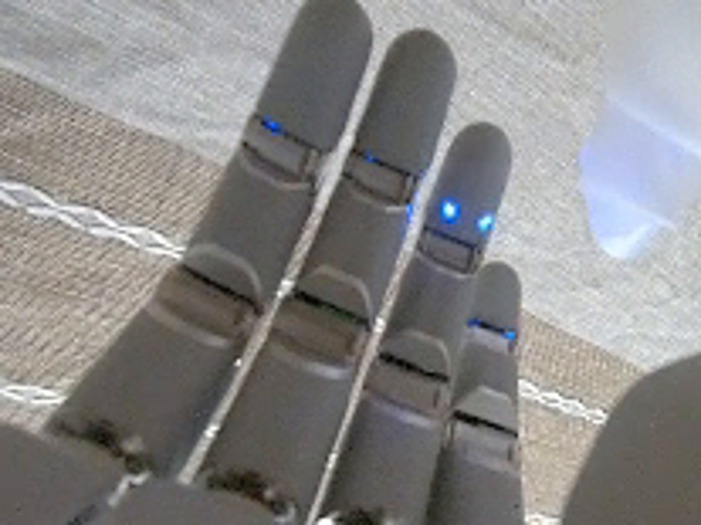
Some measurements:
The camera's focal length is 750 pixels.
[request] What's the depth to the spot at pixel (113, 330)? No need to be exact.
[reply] 47cm
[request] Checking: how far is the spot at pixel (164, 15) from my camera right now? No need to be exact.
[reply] 41cm
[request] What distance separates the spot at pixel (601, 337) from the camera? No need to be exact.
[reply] 59cm
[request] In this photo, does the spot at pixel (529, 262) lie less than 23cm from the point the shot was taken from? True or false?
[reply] false
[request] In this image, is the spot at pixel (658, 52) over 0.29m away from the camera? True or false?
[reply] false
